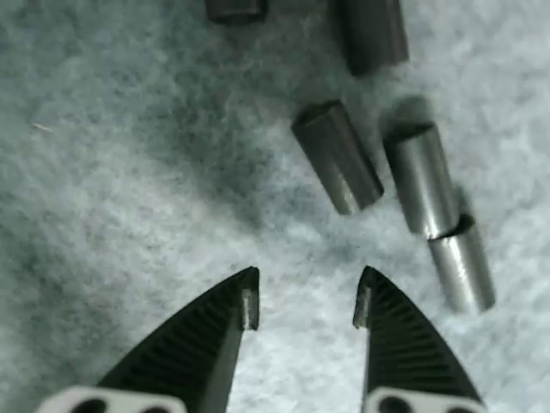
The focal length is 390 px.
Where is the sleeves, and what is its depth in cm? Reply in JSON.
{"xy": [337, 168], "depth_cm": 12.5}
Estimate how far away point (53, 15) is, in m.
0.12
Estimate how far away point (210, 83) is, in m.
0.12
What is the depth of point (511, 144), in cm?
13.6
